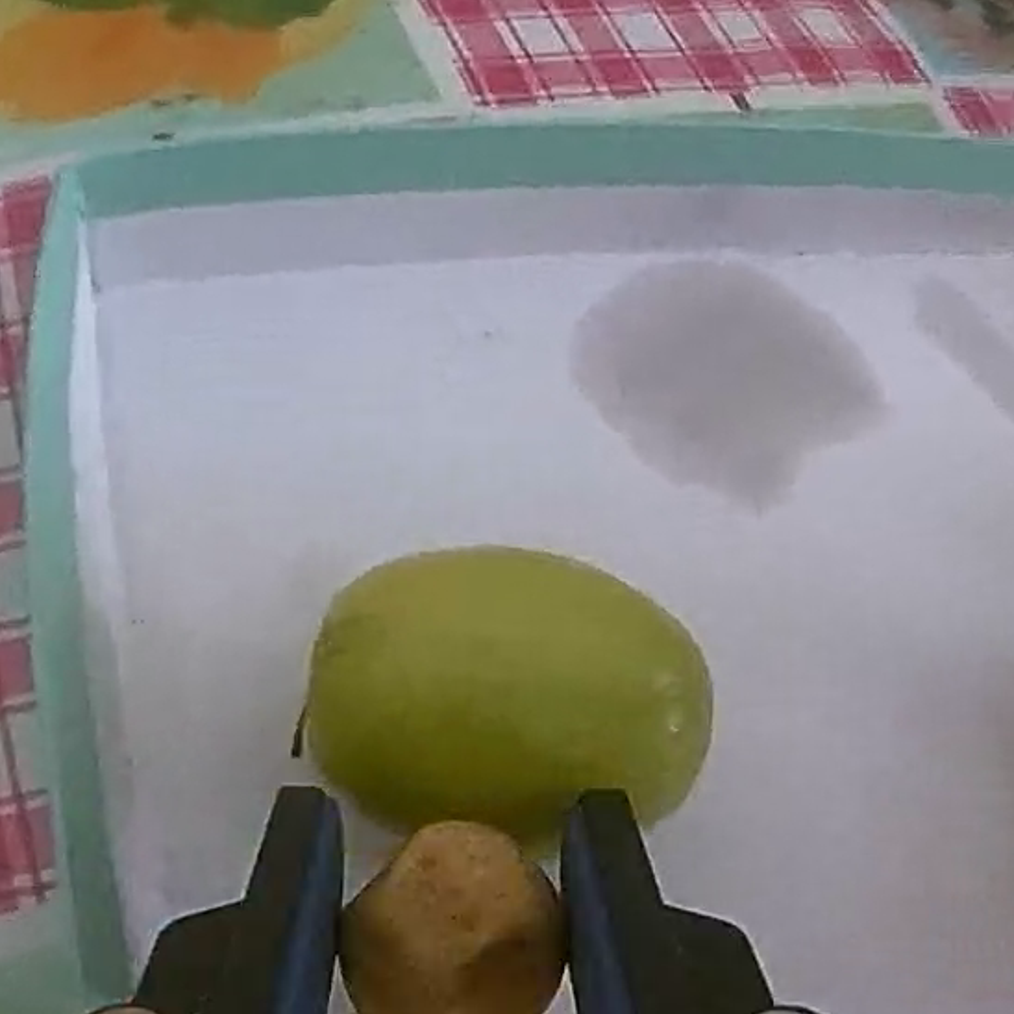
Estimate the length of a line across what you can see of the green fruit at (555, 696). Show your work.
True size ≈ 4.9 cm
Endpoints: (310, 675), (712, 710)
Size in the image = √((712 − 310)² + (710 − 675)²) = 404 px
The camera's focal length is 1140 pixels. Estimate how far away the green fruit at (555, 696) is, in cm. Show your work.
Depth = focal length × true size ÷ size in the image = 1140 × 4.9 ÷ 404 = 13.8 cm
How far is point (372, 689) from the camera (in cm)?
12.7
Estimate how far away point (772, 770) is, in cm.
16.5
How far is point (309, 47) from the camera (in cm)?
21.8
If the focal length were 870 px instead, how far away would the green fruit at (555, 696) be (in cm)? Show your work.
Depth = focal length × true size ÷ size in the image = 870 × 4.9 ÷ 404 = 10.6 cm
